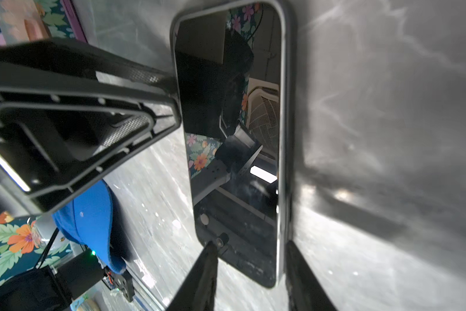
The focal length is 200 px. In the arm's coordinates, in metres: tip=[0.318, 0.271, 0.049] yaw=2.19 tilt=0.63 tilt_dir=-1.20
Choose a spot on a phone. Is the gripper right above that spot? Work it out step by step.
Phone: pixel (230, 52)
Going straight down, the gripper lands at: (267, 223)
Offset right in the picture ≈ -0.025 m
Offset up in the picture ≈ 0.085 m
Picture right, in the arm's axes = (cos(yaw), sin(yaw)) = (cos(2.19), sin(2.19)) = (-0.580, 0.814)
Picture up, in the arm's axes = (-sin(yaw), cos(yaw)) = (-0.814, -0.580)
Move = offset right * picture right + offset up * picture up = -0.025 * (-0.580, 0.814) + 0.085 * (-0.814, -0.580) = (-0.055, -0.070) m
New position = tip + move = (0.318, 0.271) + (-0.055, -0.070) = (0.263, 0.201) m
Distance to move = sqrt((-0.055)^2 + (-0.070)^2) = 0.089 m
Lined up (within 0.02 m)? 0.089 >= 0.02, so no
